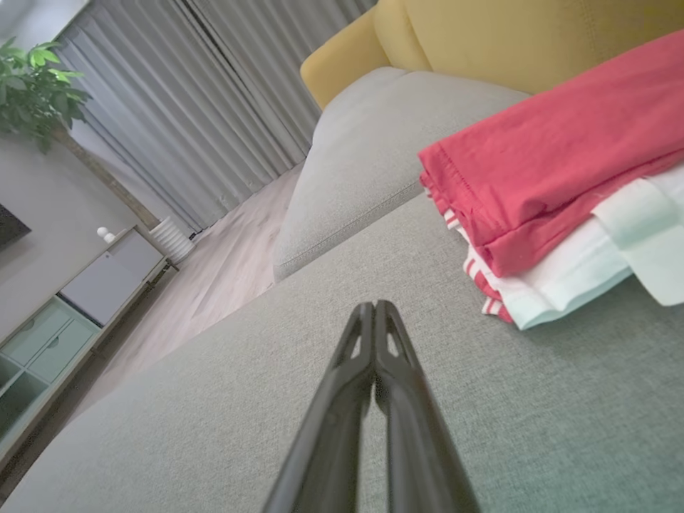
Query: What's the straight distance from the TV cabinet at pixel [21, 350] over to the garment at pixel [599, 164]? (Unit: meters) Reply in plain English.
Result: 2.44 meters
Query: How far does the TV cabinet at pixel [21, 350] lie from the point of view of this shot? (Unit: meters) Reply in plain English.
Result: It's 1.80 meters away.
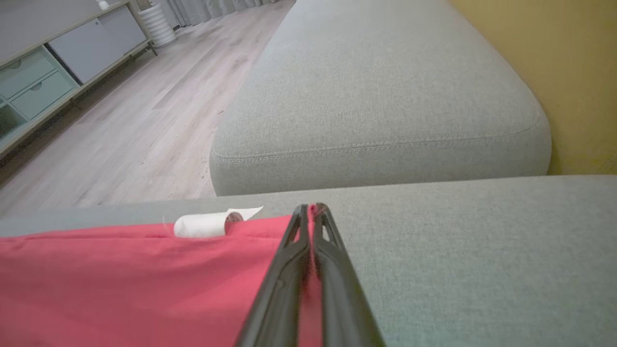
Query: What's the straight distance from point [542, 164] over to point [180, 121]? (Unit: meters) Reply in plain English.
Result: 1.44 meters
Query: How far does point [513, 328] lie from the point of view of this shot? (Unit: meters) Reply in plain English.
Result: It's 0.14 meters away.
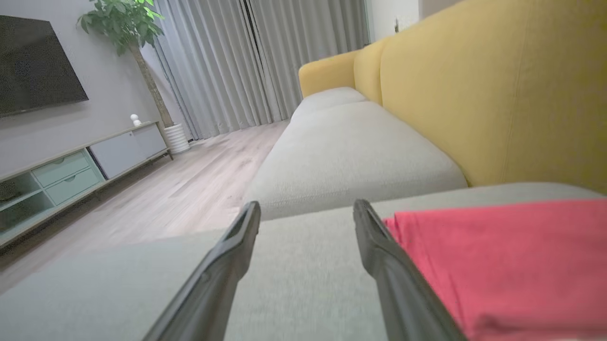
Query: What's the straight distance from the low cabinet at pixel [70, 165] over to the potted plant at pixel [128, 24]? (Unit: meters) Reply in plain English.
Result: 1.76 meters
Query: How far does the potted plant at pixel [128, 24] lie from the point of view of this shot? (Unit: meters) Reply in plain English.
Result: It's 2.44 meters away.
